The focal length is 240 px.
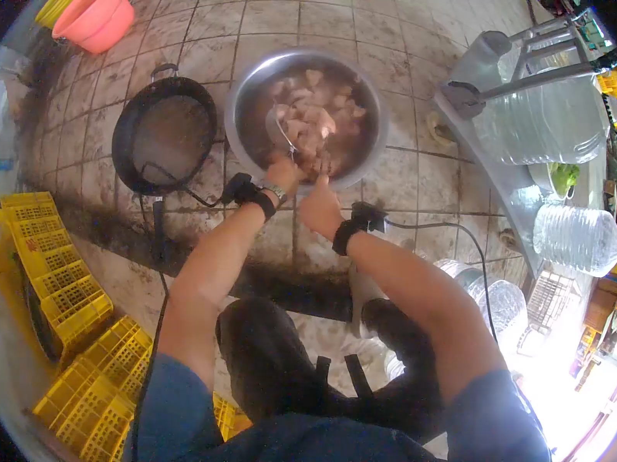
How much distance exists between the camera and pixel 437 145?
721mm

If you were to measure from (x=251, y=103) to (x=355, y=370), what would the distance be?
705mm

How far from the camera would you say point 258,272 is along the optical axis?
0.68 m

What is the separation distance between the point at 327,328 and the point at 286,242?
12.13 inches

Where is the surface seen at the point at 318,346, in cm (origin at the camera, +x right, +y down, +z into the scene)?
(3.2, 37.8, 70.7)

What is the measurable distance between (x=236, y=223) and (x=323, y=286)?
1.470 ft

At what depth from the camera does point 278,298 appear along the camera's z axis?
0.69 m

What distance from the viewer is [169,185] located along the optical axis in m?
0.57

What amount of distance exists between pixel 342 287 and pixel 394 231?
0.25 metres

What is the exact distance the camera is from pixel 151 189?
58.7 cm

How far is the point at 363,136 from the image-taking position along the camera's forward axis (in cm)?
64.0

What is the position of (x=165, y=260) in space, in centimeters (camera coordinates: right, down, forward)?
(-43.5, 9.0, 62.1)

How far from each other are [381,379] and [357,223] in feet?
2.46

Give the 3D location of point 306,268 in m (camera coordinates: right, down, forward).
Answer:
(-0.007, 0.112, 0.704)

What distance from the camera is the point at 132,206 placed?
597mm

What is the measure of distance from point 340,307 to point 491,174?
2.074ft

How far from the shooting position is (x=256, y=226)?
0.38m

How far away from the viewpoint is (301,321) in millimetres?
700
